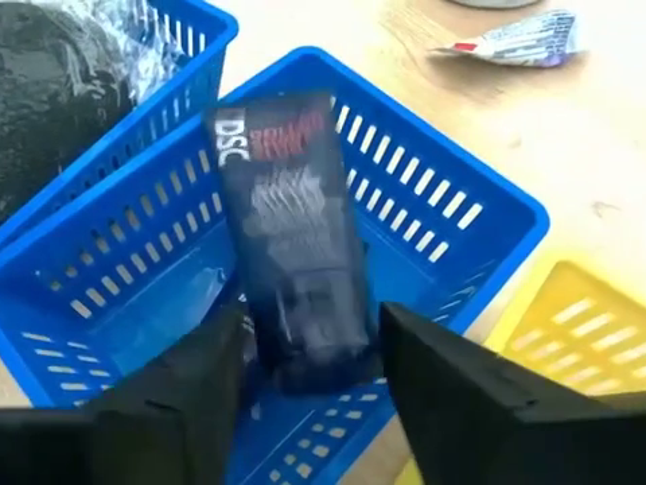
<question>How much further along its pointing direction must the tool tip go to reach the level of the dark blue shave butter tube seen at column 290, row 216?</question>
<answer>Around 1.8 cm</answer>
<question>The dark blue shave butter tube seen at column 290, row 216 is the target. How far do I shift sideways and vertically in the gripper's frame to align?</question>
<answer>0.4 cm left and 2.2 cm up</answer>
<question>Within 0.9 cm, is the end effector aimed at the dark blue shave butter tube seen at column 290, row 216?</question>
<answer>No</answer>
